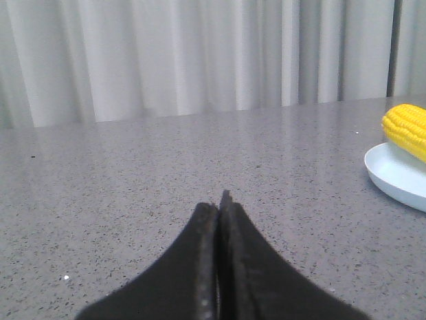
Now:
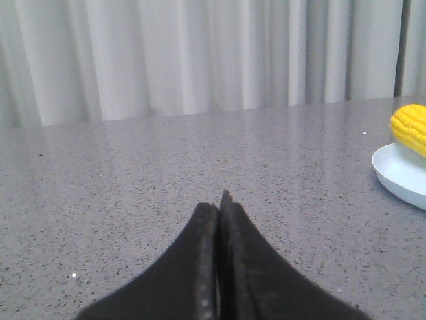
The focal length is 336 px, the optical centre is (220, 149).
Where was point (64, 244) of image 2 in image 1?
[57, 246]
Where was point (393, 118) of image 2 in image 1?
[385, 117]
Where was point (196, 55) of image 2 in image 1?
[189, 55]
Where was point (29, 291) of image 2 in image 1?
[21, 294]
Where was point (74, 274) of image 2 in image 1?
[66, 277]
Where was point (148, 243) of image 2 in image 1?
[141, 245]
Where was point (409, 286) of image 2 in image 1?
[401, 285]
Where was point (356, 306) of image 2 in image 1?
[349, 305]
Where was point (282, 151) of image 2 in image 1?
[275, 151]
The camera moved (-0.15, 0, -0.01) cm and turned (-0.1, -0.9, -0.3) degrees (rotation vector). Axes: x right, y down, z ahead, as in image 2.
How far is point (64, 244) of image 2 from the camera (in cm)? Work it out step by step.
In image 1: (57, 246)
Lens distortion: small
Corrected for the turn = (57, 246) rotated by (0.1, 0.9, 0.3) degrees = (63, 244)
Shift in x = 63 - 64 = -1 px, too small to triangulate
Estimated depth ≈ 29.9 cm
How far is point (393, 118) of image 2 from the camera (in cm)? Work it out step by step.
In image 1: (385, 117)
Lens distortion: small
Corrected for the turn = (385, 117) rotated by (0.1, 0.9, 0.3) degrees = (392, 117)
Shift in x = 392 - 393 = -1 px, too small to triangulate
Estimated depth ≈ 42.4 cm
